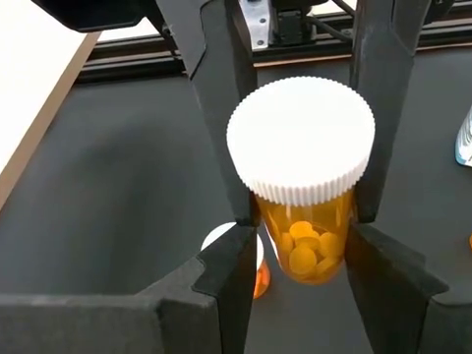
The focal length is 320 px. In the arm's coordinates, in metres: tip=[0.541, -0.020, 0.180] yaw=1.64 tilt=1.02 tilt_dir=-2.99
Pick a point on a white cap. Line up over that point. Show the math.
White cap: at (300, 128)
Going straight down, the gripper lands at: (298, 236)
Gap right in the image: about 0.003 m
Gap up in the image: about -0.009 m, after correcting for the viewing angle (in raw pixels, the point is above the landing spot)
Image right, in the arm's axes = (cos(yaw), sin(yaw)) = (cos(1.64), sin(1.64)) = (-0.069, 0.998)
Image up, in the arm's axes = (-sin(yaw), cos(yaw)) = (-0.998, -0.069)
Move = gap right * image right + gap up * image up = 0.003 * (-0.069, 0.998) + (-0.009) * (-0.998, -0.069) = (0.009, 0.004) m
Target = tip + move = (0.541, -0.020) + (0.009, 0.004) = (0.550, -0.016) m
Distance to move = sqrt(0.009^2 + 0.004^2) = 0.010 m
Already lined up (within 0.02 m)? 0.010 < 0.02, so yes
